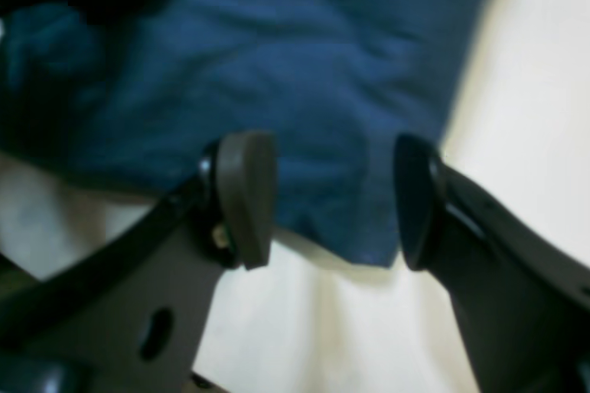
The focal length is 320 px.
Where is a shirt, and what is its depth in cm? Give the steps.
Pixel: (309, 87)
Edges: (37, 6), (445, 122)
Size in the image = √((445 − 37)² + (122 − 6)²) = 424 px
Real size ≈ 24.2 cm
Depth = focal length × real size ÷ size in the image = 320 × 24.2 ÷ 424 = 18.3 cm
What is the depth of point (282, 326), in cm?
16.4
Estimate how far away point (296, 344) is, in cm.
16.3
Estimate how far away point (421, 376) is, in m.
0.159
